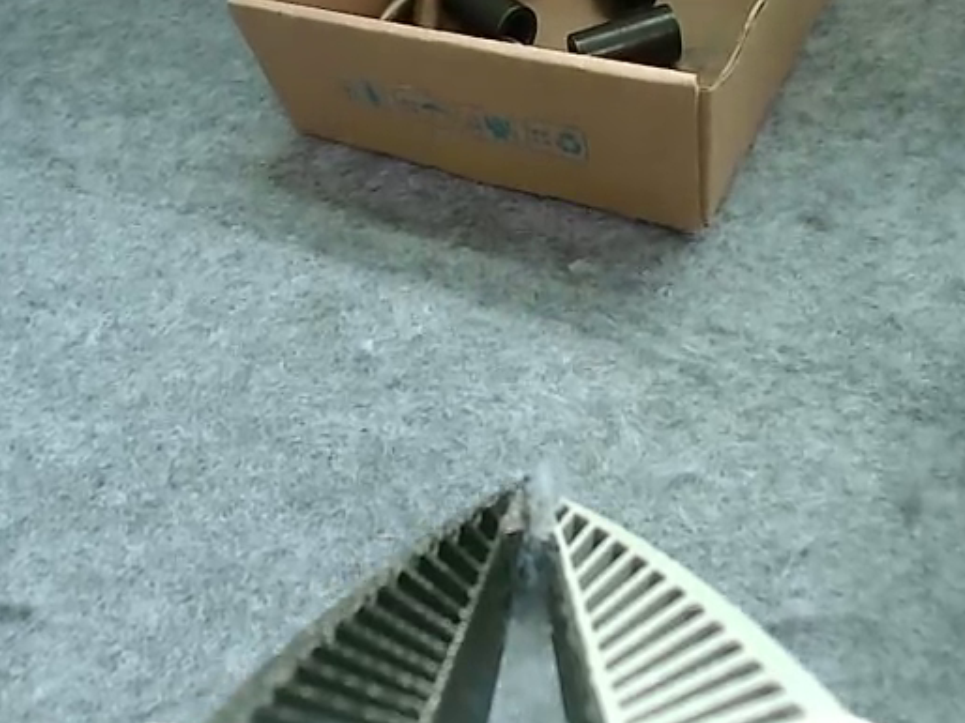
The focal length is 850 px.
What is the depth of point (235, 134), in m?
0.299
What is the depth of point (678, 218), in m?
0.238
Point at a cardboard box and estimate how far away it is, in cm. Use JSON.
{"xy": [639, 141], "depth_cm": 21.9}
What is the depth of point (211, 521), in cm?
21.3
